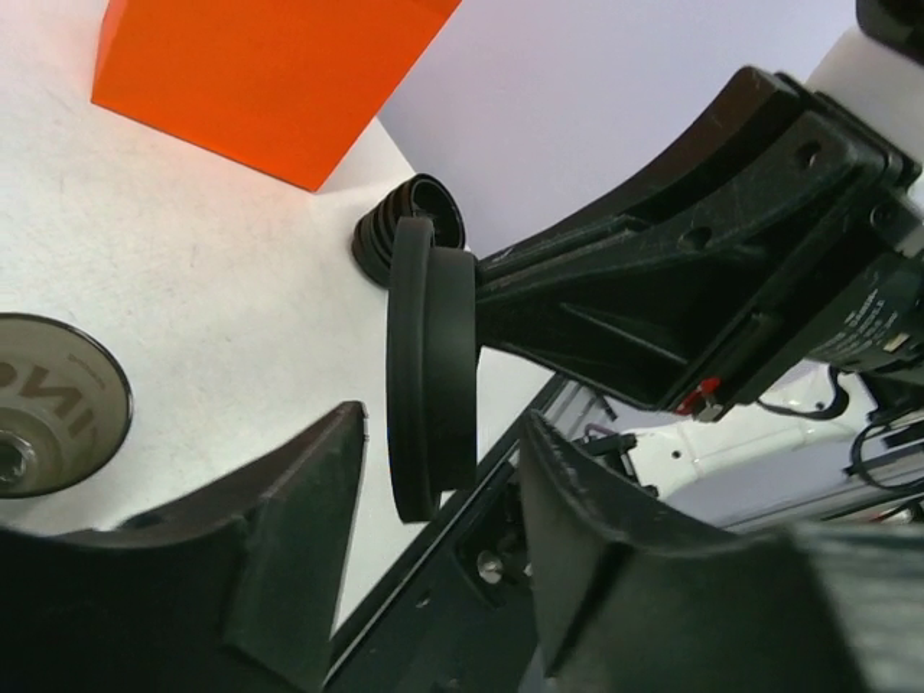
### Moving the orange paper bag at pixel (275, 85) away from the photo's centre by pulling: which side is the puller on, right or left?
Left.

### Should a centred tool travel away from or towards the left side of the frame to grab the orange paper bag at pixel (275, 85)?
Towards.

